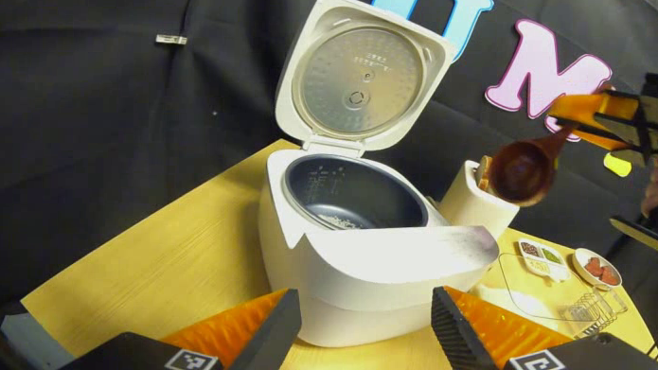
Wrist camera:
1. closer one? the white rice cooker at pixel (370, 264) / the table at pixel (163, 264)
the white rice cooker
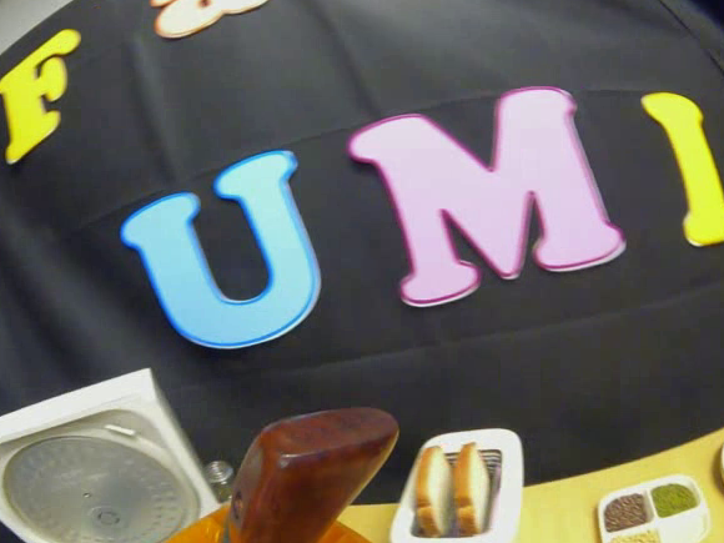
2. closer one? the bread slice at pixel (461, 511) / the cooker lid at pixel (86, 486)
the cooker lid
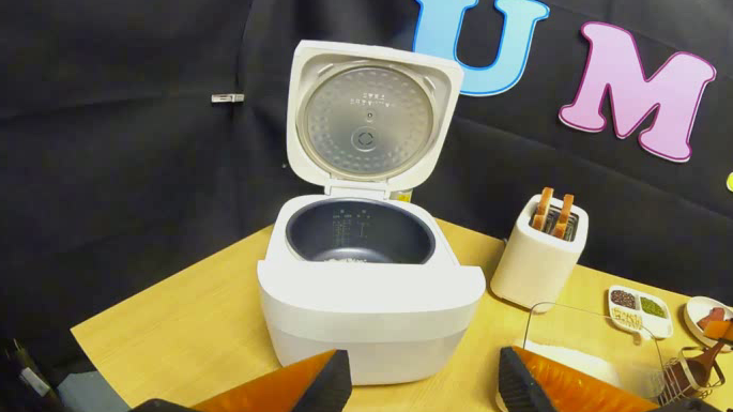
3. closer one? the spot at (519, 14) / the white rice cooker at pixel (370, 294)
the white rice cooker at pixel (370, 294)
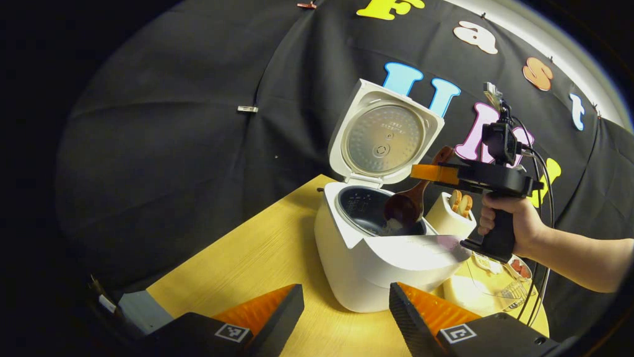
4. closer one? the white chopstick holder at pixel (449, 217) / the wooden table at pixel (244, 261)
the wooden table
